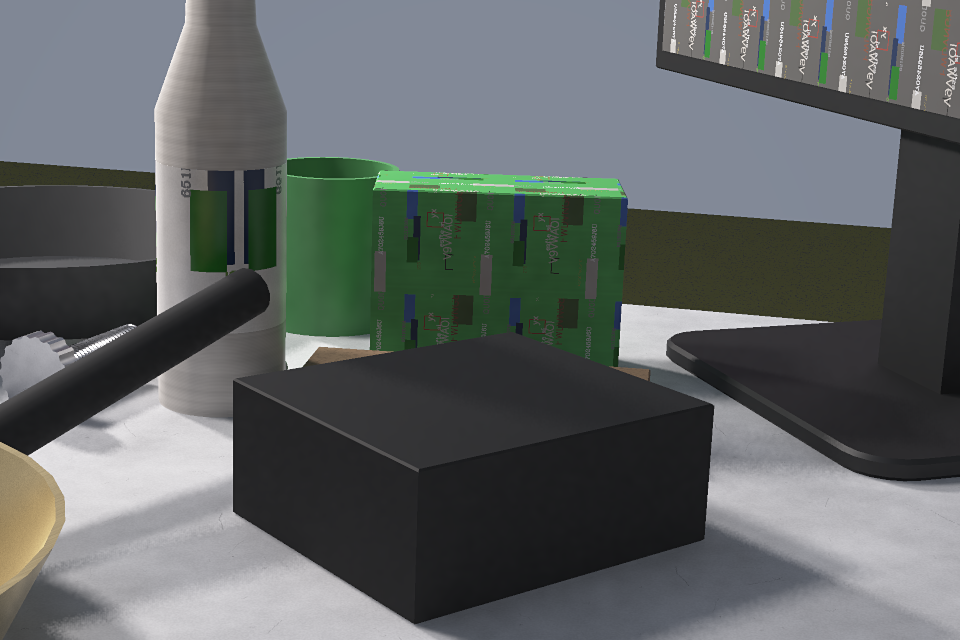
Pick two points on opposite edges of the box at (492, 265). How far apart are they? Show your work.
Real size ≈ 12.4 cm
Edge pixels: (372, 258), (623, 273)
Apparent size = √((623 − 372)² + (273 − 258)²) = 251 px
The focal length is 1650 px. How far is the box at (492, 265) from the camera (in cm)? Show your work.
Distance from the camera = focal length × real size / apparent size = 1650 × 12.4 / 251 = 81.5 cm
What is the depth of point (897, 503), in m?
0.683
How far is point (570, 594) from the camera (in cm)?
58.2
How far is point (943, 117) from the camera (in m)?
0.773
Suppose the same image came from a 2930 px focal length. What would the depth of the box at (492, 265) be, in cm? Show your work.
Distance from the camera = focal length × real size / apparent size = 2930 × 12.4 / 251 = 144.7 cm
